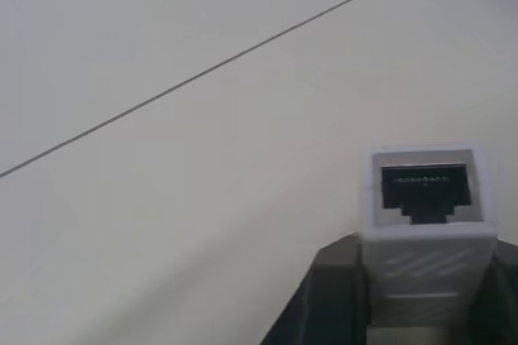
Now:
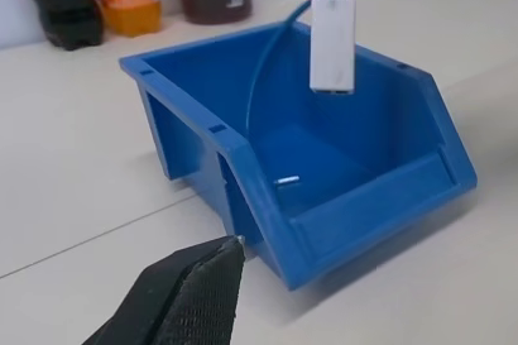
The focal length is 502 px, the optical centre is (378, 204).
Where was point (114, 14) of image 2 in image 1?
out of view
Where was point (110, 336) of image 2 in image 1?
on the gripper
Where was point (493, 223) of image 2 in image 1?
out of view
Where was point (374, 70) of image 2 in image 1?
out of view
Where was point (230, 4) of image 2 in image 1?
out of view
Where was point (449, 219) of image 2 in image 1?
out of view
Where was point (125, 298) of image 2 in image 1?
on the gripper
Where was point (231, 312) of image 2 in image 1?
on the gripper
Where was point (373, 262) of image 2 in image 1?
out of view
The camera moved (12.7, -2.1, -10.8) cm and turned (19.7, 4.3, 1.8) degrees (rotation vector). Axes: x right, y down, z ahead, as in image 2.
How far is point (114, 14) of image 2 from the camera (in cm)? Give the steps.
Same point in image 1: out of view, so can't triangulate
Depth by eye ≈ 55.9 cm
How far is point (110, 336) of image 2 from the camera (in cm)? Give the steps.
Same point in image 1: it moves with the camera, so can't triangulate
Depth by eye ≈ 6.5 cm
